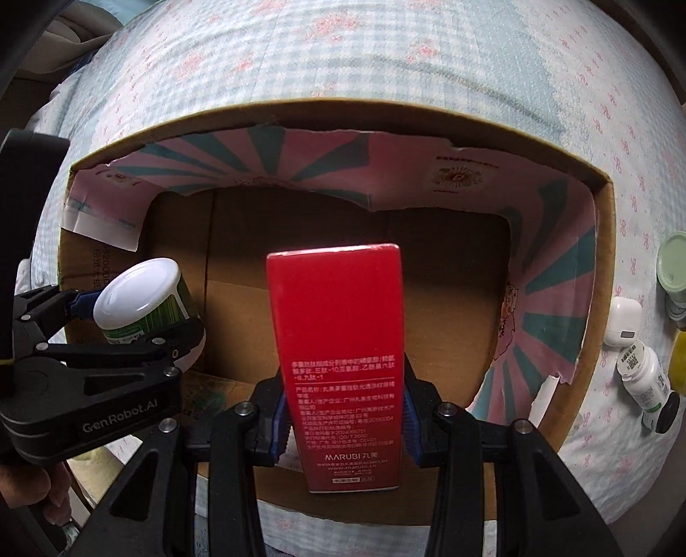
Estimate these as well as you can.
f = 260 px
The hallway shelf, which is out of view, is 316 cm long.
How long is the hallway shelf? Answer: 316 cm
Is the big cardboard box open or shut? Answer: Open
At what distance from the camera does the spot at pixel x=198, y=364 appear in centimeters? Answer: 19.3 cm from the camera.
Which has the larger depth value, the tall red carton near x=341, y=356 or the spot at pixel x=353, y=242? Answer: The more distant is the spot at pixel x=353, y=242.
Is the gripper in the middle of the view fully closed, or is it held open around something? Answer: Held open around a carton
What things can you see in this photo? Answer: Red carton, cardboard box, white-lidded container, small bottles, patterned cloth, black grippers
